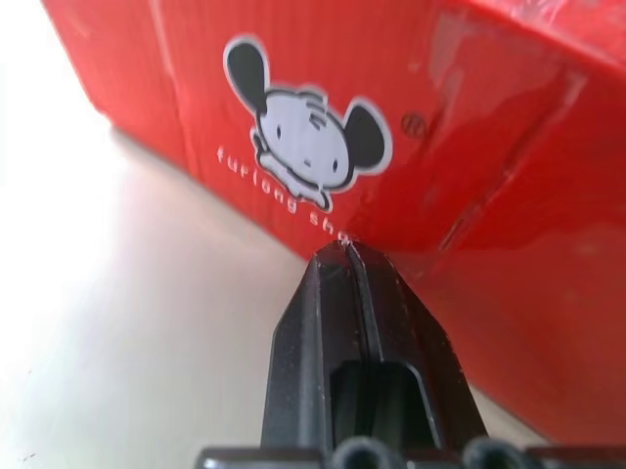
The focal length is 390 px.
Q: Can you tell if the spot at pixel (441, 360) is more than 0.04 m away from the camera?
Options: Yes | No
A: Yes
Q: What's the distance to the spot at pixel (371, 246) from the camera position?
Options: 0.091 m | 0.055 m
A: 0.091 m
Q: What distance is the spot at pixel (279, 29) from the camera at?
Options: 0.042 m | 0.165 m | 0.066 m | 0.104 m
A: 0.066 m
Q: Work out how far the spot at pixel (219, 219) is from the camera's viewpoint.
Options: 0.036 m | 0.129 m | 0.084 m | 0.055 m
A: 0.129 m
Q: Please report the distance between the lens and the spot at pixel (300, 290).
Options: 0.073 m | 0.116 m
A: 0.073 m
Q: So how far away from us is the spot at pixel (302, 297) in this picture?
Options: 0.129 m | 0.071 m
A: 0.071 m
